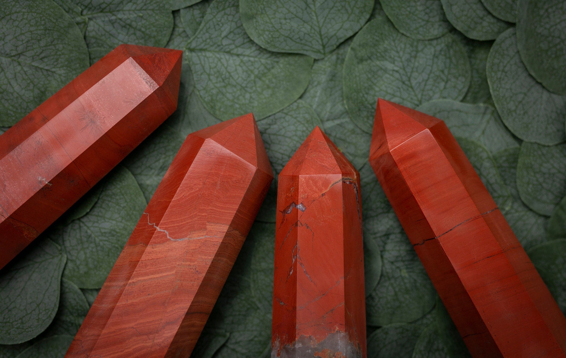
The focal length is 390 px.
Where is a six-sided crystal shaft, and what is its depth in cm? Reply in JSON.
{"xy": [319, 255], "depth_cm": 10.9}
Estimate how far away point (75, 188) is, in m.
0.124
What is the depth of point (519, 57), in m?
0.131
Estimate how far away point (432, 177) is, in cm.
11.3
